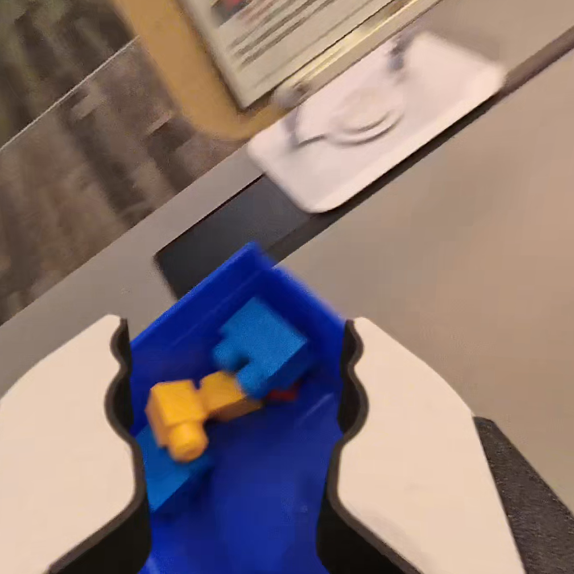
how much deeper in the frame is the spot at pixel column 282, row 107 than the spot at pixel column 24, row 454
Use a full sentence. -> The distance from the camera to the spot at pixel column 282, row 107 exceeds that to the spot at pixel column 24, row 454 by 293 mm.
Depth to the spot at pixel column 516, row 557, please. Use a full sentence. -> The distance between the lens and the spot at pixel column 516, row 557 is 64 mm.
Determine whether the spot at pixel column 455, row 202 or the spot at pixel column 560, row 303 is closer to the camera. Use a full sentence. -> Of the spot at pixel column 455, row 202 and the spot at pixel column 560, row 303, the shallower in depth is the spot at pixel column 560, row 303.
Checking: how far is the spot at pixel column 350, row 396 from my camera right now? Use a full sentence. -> The distance from the camera to the spot at pixel column 350, row 396 comes out to 101 mm.
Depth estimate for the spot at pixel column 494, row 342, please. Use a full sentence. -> The z-distance from the camera to the spot at pixel column 494, row 342 is 353 mm.
